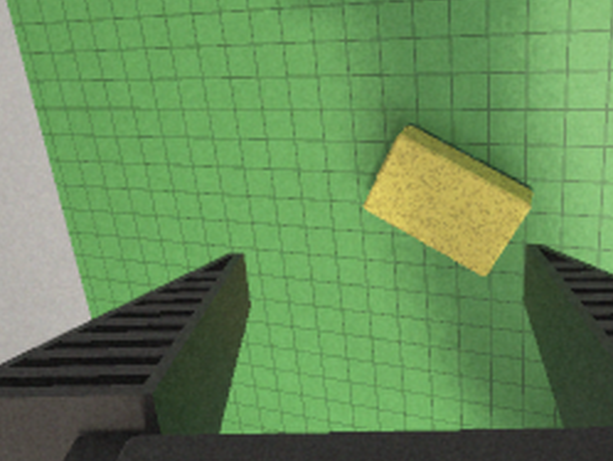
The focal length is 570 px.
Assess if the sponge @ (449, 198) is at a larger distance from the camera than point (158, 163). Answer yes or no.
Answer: No.
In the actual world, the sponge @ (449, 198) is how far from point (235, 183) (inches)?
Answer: 7.8
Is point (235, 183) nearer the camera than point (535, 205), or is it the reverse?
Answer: point (535, 205)
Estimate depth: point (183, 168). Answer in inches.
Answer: 20.5
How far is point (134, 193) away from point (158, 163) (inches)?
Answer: 1.8
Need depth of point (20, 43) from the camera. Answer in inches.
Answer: 21.1
